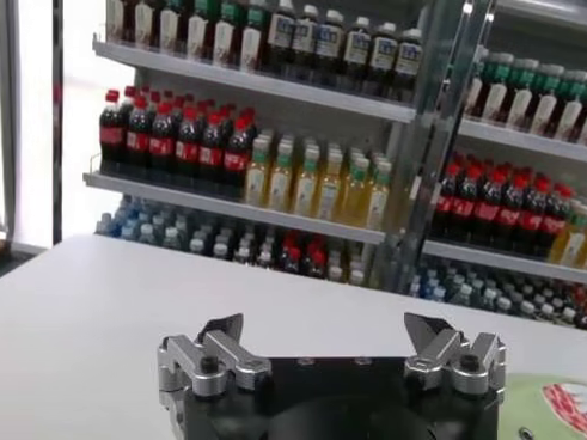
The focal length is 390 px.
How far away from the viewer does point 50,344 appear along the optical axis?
0.405 metres

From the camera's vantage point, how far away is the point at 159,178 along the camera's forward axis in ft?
3.837

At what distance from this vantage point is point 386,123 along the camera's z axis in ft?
4.744

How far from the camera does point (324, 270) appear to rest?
1.231 m

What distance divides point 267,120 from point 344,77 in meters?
0.417

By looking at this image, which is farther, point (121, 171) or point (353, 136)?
point (353, 136)

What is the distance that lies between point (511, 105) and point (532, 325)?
0.724m

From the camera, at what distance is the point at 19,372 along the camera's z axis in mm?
366

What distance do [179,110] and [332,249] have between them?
66.4 cm

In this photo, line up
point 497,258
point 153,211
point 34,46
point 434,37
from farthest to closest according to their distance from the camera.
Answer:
point 34,46
point 153,211
point 497,258
point 434,37

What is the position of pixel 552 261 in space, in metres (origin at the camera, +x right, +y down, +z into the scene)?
(0.816, 0.129, 1.197)

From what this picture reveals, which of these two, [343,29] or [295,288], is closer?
[295,288]

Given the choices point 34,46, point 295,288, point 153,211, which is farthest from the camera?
point 34,46

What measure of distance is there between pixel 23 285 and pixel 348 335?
41.4cm

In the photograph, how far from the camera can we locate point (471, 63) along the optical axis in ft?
3.072

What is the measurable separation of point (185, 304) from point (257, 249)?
0.770 meters

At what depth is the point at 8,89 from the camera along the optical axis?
1.742m

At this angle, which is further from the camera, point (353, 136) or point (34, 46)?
point (34, 46)

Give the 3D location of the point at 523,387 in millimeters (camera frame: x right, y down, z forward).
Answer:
(256, 187, 423)

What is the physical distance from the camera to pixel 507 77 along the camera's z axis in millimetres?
1097

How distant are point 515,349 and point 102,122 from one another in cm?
113.7

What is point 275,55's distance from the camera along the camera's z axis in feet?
3.569

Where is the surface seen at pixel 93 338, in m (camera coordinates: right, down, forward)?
(-0.215, 0.128, 0.426)
